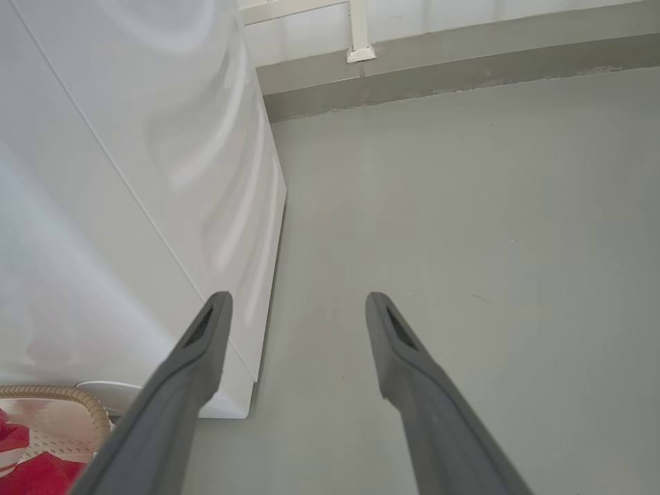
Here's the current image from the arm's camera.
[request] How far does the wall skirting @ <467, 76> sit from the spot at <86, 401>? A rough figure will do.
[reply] around 0.93 meters
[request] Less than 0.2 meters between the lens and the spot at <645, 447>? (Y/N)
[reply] N
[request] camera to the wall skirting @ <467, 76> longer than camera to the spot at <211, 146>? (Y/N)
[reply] Y
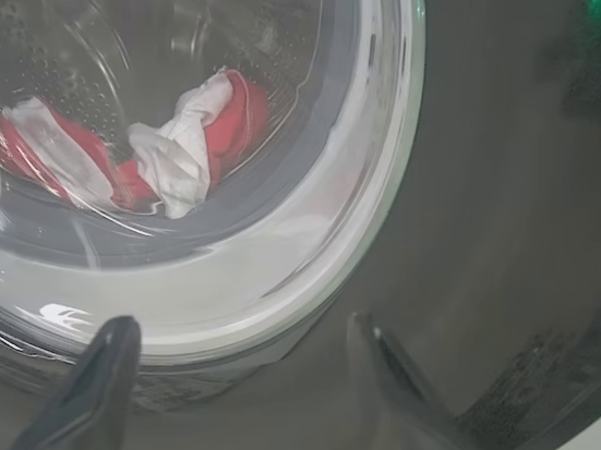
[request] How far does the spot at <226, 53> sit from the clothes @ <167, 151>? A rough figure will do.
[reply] around 0.09 meters
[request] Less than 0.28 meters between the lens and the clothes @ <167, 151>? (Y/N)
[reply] N
